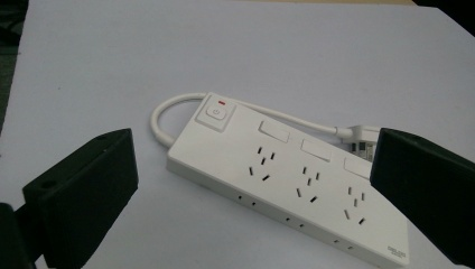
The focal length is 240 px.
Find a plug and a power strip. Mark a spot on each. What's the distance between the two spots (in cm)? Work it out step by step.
Plug: at (363, 138), depth ≈ 25.0 cm
Power strip: at (272, 168), depth ≈ 21.5 cm
Difference in the image plane ≈ 10.2 cm
Depth difference = 25.0 - 21.5 = 3.5 cm
Straight-line distance = √(difference in the image plane² + depth difference²) = √(10.2² + 3.5²) = 10.8 cm
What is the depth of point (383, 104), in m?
0.333
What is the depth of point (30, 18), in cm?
28.6
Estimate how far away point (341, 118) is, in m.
0.302
